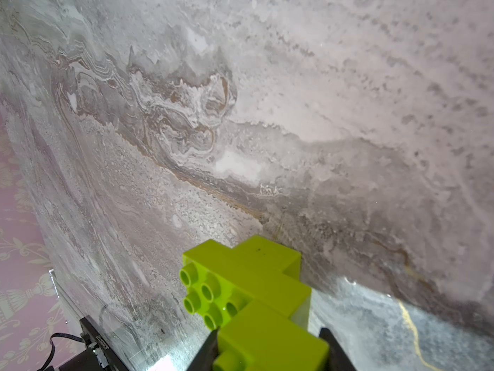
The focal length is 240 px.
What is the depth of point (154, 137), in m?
0.175
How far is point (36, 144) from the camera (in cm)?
36.7
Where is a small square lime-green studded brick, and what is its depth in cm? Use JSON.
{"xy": [261, 340], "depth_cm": 7.7}
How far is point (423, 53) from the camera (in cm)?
7.5
